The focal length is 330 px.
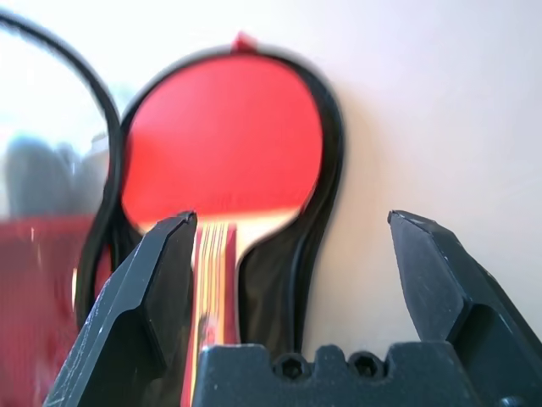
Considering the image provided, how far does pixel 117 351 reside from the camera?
2.89 inches

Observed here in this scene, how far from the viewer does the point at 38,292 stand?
0.198 m

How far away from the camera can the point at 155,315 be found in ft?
0.278

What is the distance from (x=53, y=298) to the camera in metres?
0.199

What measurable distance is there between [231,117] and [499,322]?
20.3 cm

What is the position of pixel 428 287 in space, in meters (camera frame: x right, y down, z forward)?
(0.046, 0.024, 0.095)

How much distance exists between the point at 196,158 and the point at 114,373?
174mm

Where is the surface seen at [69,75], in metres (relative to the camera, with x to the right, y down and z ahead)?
(-0.184, -0.120, 0.308)

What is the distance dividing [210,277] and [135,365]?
0.356 feet

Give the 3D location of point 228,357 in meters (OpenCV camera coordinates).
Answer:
(-0.007, 0.029, 0.063)

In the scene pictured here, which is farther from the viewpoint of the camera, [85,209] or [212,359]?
[85,209]

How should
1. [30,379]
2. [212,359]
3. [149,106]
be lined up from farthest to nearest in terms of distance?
1. [149,106]
2. [30,379]
3. [212,359]

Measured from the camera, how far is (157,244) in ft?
0.325

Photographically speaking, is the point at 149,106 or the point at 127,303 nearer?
the point at 127,303

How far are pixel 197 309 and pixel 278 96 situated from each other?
0.154 metres

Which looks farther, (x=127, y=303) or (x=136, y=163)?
(x=136, y=163)

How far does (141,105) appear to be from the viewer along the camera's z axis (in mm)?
257

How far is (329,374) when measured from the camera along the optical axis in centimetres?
6.0

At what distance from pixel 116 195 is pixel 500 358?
0.218m

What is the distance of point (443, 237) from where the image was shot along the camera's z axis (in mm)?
96

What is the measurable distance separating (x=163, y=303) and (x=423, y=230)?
0.079m

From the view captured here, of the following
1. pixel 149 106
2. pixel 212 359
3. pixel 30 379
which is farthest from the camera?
pixel 149 106

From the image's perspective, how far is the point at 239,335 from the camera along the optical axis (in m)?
0.177
